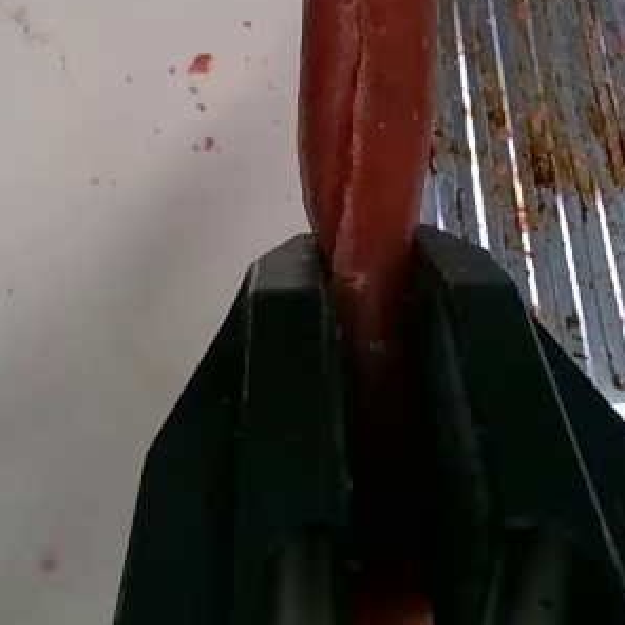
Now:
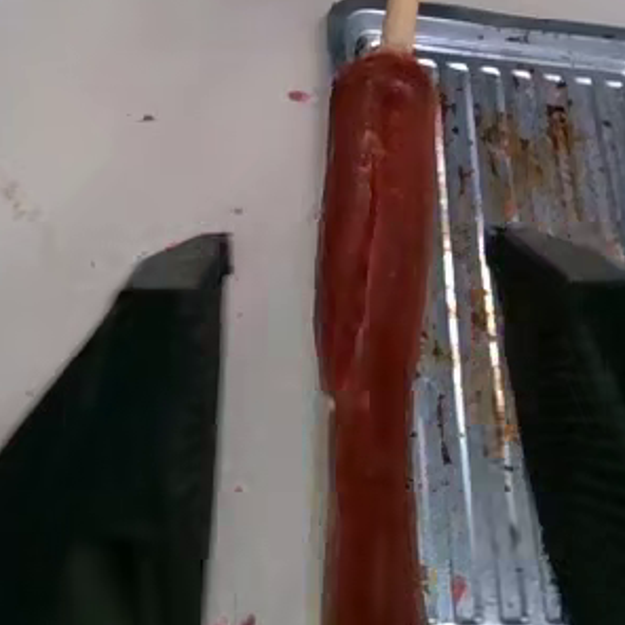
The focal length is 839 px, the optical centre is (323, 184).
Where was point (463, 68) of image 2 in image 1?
out of view
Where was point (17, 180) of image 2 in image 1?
[26, 6]
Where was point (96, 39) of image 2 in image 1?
out of view
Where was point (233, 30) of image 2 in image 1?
out of view
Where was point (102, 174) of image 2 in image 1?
out of view
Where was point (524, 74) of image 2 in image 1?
out of view
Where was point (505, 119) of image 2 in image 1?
out of view
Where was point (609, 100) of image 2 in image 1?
out of view
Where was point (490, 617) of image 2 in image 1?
hidden
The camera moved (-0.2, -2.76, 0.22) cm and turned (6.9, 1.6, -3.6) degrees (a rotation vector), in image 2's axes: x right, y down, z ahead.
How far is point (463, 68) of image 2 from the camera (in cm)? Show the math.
In image 1: out of view, so can't triangulate
Depth by eye: about 29.7 cm
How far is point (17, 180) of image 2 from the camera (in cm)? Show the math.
In image 1: (26, 6)
Lens distortion: small
With the camera's turn undone = (26, 6) rotated by (-6.9, -1.6, 3.6) degrees = (14, 89)
Shift in y = 89 - 180 = -91 px
Pixels from centre = 89 - 184 = -95 px
Depth = (focal length * move down - pixels from centre * move ahead) / shift = (839 * (-2.76) - (-95) * 0.22) / (-91) = (-2315.64 - (-20.9)) / (-91) = -2294.74 / (-91) = 25.2 cm
